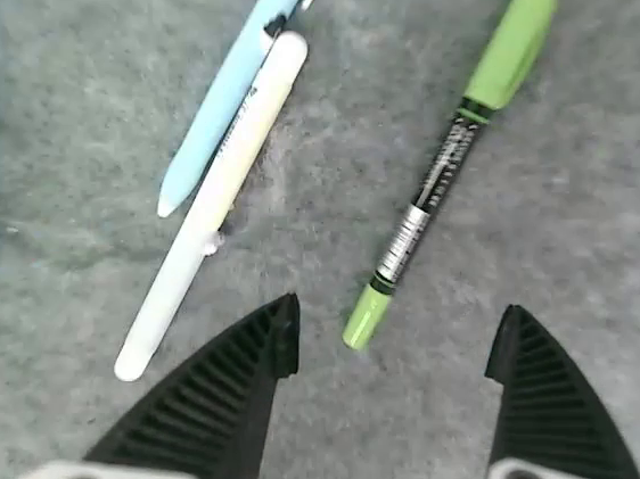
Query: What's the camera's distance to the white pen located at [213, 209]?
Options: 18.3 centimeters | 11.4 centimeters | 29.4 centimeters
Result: 18.3 centimeters
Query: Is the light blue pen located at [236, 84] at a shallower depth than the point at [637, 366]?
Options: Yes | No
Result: Yes
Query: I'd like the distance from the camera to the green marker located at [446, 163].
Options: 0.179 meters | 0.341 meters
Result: 0.179 meters
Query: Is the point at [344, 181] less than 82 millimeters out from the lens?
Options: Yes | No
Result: No
